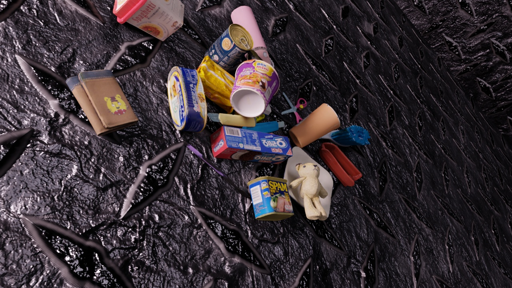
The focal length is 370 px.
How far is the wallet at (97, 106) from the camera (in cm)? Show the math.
Edges: (85, 71), (118, 130)
Actual span across the line of sight ≈ 12.3 cm
Apparent span = sqrt((118 - 85)^2 + (130 - 71)^2) = 68 px
Depth = focal length * actual span / apparent span = 370 * 12.3 / 68 = 66.9 cm
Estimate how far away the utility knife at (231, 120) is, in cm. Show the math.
Edges: (209, 117), (256, 123)
Actual span across the line of sight ≈ 10.7 cm
Apparent span = sqrt((256 - 209)^2 + (123 - 117)^2) = 47 px
Depth = focal length * actual span / apparent span = 370 * 10.7 / 47 = 84.2 cm
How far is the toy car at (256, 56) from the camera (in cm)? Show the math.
Edges: (250, 50), (279, 88)
Actual span across the line of sight ≈ 12.6 cm
Apparent span = sqrt((279 - 250)^2 + (88 - 50)^2) = 48 px
Depth = focal length * actual span / apparent span = 370 * 12.6 / 48 = 97.1 cm
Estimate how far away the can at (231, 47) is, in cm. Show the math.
Edges: (247, 30), (216, 63)
Actual span across the line of sight ≈ 11.3 cm
Apparent span = sqrt((247 - 216)^2 + (63 - 30)^2) = 45 px
Depth = focal length * actual span / apparent span = 370 * 11.3 / 45 = 92.9 cm
